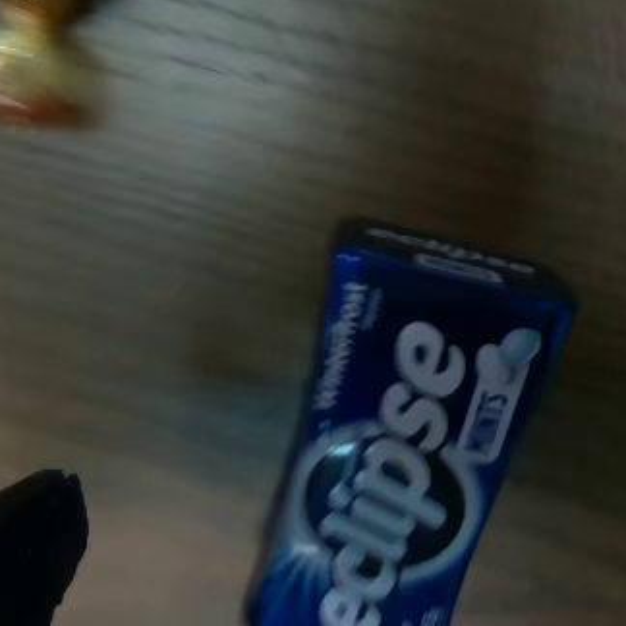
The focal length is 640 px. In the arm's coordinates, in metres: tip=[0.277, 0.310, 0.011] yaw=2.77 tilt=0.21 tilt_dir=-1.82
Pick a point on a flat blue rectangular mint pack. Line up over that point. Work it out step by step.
Flat blue rectangular mint pack: pixel (416, 453)
Where the gripper would land: (385, 478)
Error right in the picture ≈ 0.005 m
Error up in the picture ≈ 0.006 m
Picture right, in the arm's axes = (cos(yaw), sin(yaw)) = (cos(2.77), sin(2.77)) = (-0.932, 0.363)
Picture up, in the arm's axes = (-sin(yaw), cos(yaw)) = (-0.363, -0.932)
Move = error right · picture right + error up · picture up = 0.005 · (-0.932, 0.363) + 0.006 · (-0.363, -0.932) = (-0.007, -0.004) m
Goal = tip + move = (0.277, 0.310) + (-0.007, -0.004) = (0.270, 0.306) m
Length of the move = √((-0.007)² + (-0.004)²) = 0.008 m
Lined up to begin with (within 0.02 m)? 0.008 < 0.02, so yes
